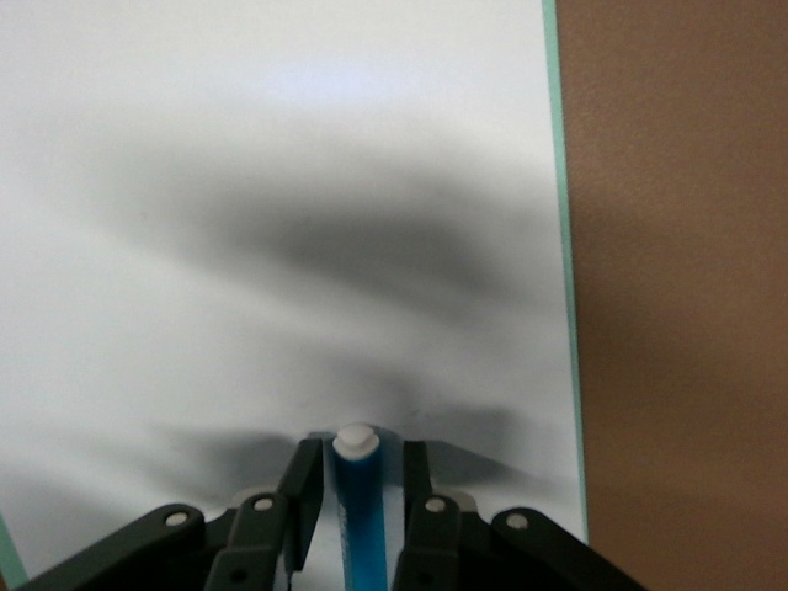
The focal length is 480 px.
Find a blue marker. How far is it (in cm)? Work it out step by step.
Location: (357, 443)
Opposite edges: (340, 509), (382, 506)
Size in the image = √((382 - 340)² + (509 - 506)²) = 42 px
Actual size ≈ 1.4 cm
Depth = focal length × actual size / size in the image = 480 × 1.4 / 42 = 16.0 cm
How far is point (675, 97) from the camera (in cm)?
13.7
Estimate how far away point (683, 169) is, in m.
0.14
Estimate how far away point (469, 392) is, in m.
0.16
